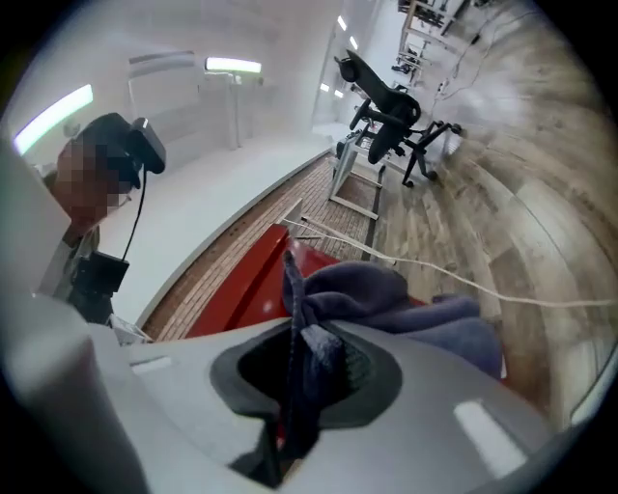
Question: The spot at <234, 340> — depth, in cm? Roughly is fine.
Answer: 6 centimetres

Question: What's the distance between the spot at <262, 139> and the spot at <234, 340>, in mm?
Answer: 3898 millimetres

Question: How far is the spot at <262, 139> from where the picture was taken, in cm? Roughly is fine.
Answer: 282 centimetres

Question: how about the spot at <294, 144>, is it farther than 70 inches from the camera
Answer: yes

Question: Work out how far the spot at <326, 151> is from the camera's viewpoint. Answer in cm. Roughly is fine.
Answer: 309 centimetres

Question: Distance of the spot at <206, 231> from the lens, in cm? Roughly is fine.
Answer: 119 centimetres

